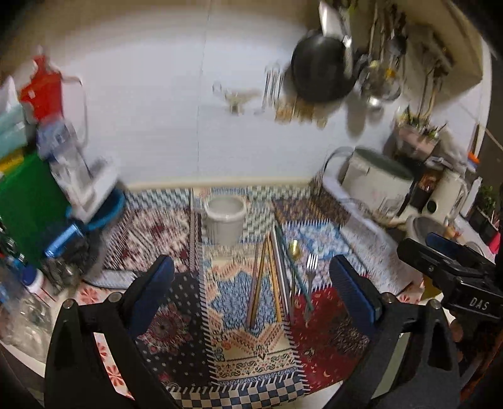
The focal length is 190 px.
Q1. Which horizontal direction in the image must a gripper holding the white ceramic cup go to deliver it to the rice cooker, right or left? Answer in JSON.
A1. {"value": "right"}

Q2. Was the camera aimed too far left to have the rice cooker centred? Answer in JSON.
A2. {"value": "yes"}

